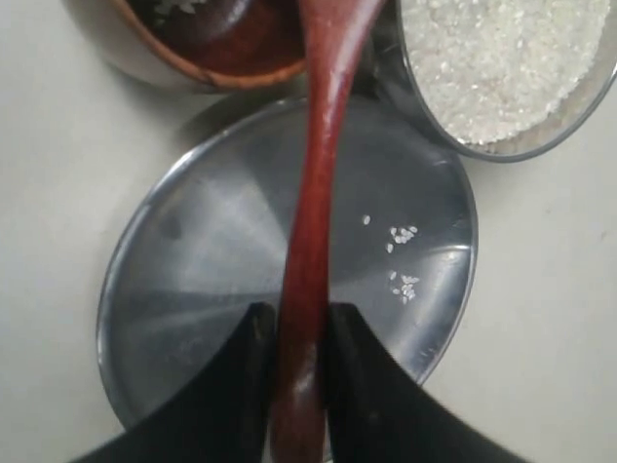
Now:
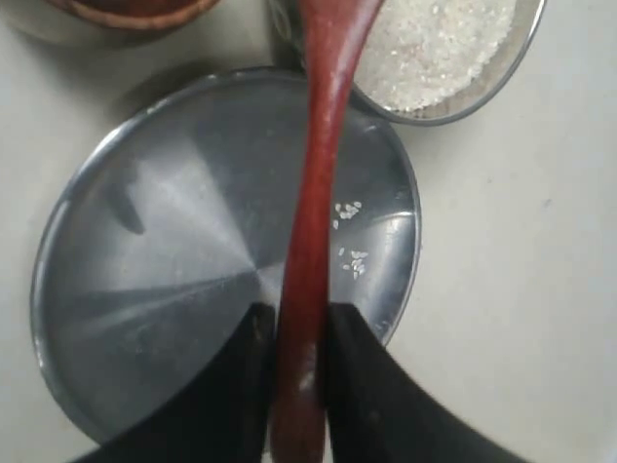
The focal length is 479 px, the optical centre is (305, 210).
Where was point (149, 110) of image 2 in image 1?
[225, 132]
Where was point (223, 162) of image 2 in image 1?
[287, 182]
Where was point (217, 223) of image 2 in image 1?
[276, 242]
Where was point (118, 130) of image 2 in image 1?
[194, 150]
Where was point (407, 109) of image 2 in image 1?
[481, 142]
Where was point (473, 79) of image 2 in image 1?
[550, 113]
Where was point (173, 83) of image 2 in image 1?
[247, 103]
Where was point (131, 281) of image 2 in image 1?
[190, 293]
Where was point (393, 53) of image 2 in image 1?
[474, 86]
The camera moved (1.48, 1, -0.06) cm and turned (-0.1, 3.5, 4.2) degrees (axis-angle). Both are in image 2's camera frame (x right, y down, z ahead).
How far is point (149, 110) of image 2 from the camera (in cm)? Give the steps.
In image 1: (225, 132)
Lens distortion: small
With the camera's turn undone = (225, 132) rotated by (0.1, -3.5, -4.2) degrees = (189, 137)
Parallax in x = 189 − 149 = 40 px
Pixels from centre = 189 − 305 = -116 px
Depth = (focal length × move right − pixels from centre × move ahead) ÷ parallax = (479 × 1.48 − (-116) × (-0.06)) ÷ 40 = (708.92 − 6.96) ÷ 40 = 701.96 ÷ 40 = 17.5 cm
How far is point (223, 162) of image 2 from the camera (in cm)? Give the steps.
In image 1: (287, 182)
Lens distortion: small
With the camera's turn undone = (287, 182) rotated by (0.1, -3.5, -4.2) degrees = (256, 184)
Parallax in x = 256 − 223 = 33 px
Pixels from centre = 256 − 305 = -49 px
Depth = (focal length × move right − pixels from centre × move ahead) ÷ parallax = (479 × 1.48 − (-49) × (-0.06)) ÷ 33 = (708.92 − 2.94) ÷ 33 = 705.98 ÷ 33 = 21.4 cm
